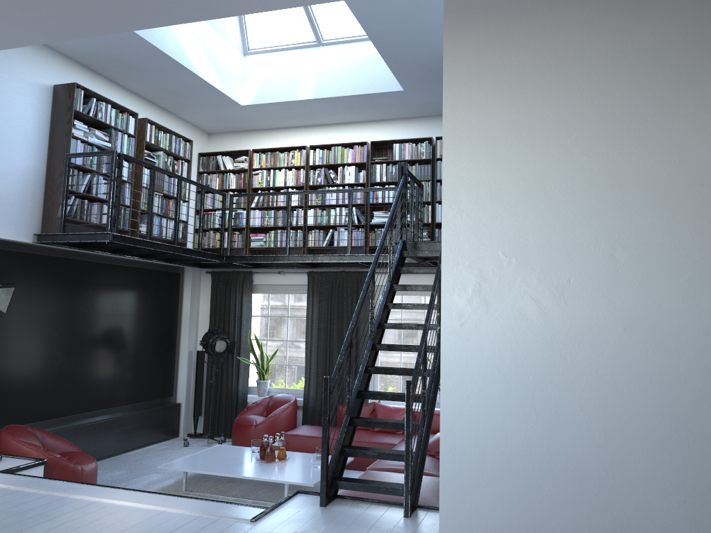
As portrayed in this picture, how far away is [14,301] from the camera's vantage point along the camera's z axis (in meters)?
6.23

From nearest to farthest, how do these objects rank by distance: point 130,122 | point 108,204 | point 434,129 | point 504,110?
point 504,110, point 108,204, point 130,122, point 434,129

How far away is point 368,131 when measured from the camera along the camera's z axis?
873cm

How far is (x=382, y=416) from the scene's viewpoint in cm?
753

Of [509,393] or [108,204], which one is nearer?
[509,393]

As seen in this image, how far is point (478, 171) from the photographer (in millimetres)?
3506

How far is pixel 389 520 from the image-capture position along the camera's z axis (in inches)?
148

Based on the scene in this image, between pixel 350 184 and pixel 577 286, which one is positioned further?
pixel 350 184

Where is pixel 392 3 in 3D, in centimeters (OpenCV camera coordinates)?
(33, -212, 547)

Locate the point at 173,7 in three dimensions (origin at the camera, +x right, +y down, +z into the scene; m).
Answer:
(-1.25, -1.61, 4.23)

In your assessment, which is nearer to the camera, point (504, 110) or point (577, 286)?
point (577, 286)

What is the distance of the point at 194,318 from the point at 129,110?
10.6 ft

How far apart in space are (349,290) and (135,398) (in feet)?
10.2

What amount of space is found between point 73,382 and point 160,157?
2.91 metres

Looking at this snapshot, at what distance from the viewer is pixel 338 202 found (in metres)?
8.46

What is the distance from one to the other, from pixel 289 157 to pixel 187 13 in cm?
451

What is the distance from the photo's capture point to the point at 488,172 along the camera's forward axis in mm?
3490

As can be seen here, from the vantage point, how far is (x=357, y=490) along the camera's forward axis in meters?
4.08

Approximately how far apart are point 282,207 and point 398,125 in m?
2.00

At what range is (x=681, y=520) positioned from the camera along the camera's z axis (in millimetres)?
2984

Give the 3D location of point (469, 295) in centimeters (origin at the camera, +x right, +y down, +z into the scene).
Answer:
(64, 30, 344)

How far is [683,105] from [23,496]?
15.3 feet

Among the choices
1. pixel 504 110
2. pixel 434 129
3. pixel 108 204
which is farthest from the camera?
pixel 434 129
